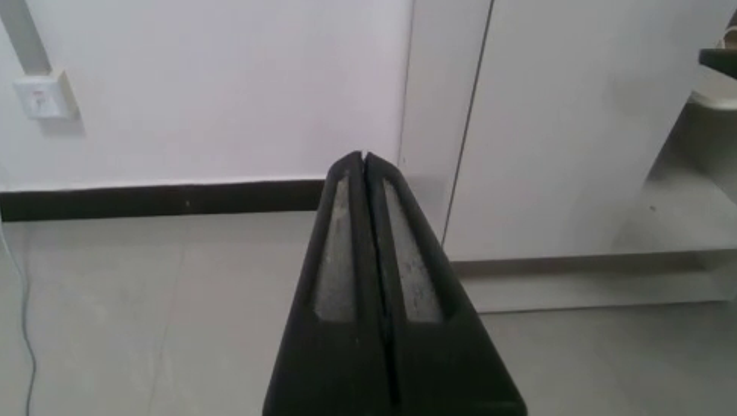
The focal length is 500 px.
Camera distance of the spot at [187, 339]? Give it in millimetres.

764 millimetres

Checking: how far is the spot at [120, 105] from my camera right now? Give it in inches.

30.5 inches

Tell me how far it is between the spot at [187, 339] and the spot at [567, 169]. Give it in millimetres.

607 millimetres

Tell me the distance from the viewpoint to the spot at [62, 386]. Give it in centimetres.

69.3 centimetres

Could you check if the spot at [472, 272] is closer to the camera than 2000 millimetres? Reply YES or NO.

YES

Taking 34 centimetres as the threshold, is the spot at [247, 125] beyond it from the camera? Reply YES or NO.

YES

